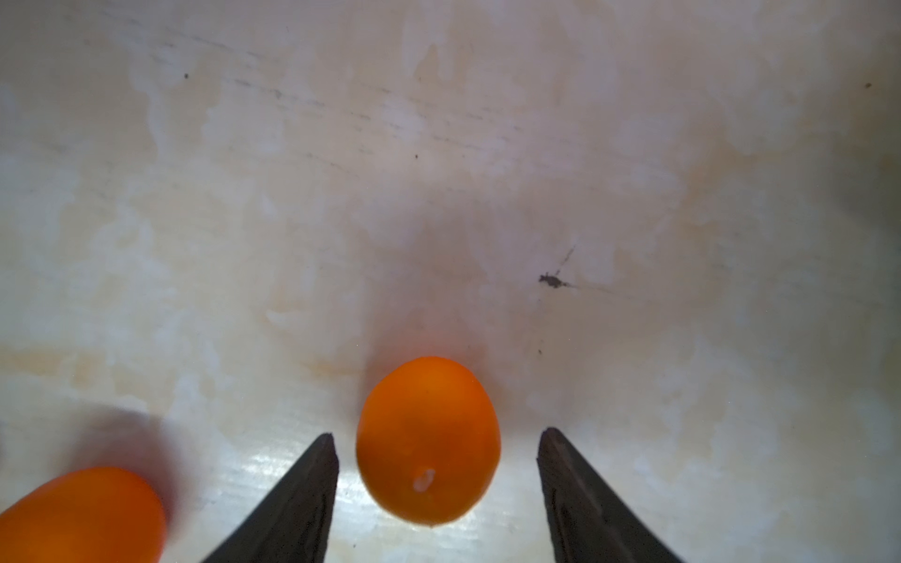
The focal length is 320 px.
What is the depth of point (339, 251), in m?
0.11
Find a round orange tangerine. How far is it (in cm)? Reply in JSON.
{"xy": [427, 430], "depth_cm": 8.2}
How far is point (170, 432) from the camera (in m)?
0.11
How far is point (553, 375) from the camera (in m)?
0.12
